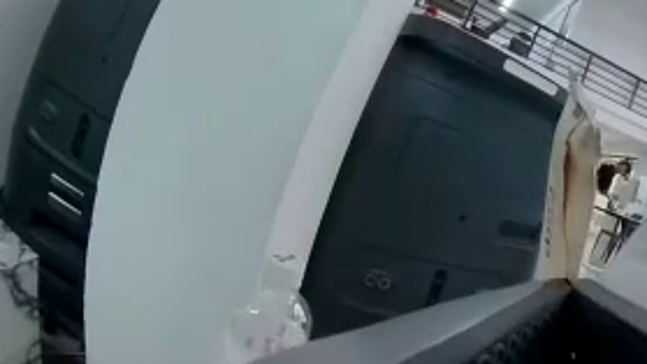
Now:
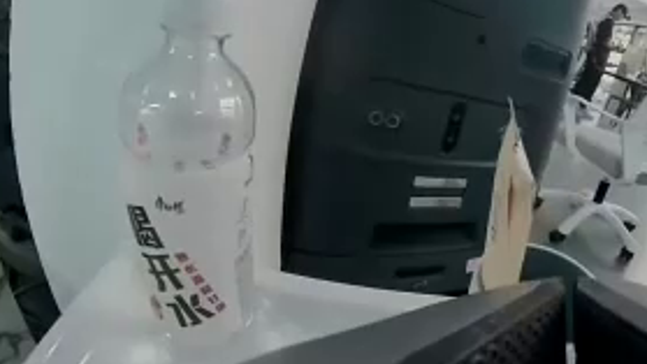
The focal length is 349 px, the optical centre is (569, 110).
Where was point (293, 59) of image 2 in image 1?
[309, 234]
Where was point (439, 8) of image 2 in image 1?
[428, 193]
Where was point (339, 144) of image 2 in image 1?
[337, 298]
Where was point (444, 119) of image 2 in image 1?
[428, 283]
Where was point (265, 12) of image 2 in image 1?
[298, 216]
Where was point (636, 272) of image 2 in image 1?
out of view
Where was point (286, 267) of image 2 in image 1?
out of view
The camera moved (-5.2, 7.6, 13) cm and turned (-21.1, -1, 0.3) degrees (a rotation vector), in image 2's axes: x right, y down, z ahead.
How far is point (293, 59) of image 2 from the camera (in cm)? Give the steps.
Match in image 1: (309, 234)
Lens distortion: too large to triangulate
Estimated depth ≈ 34.0 cm
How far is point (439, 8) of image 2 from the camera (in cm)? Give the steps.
Match in image 1: (428, 193)
Lens distortion: too large to triangulate
Estimated depth ≈ 48.8 cm
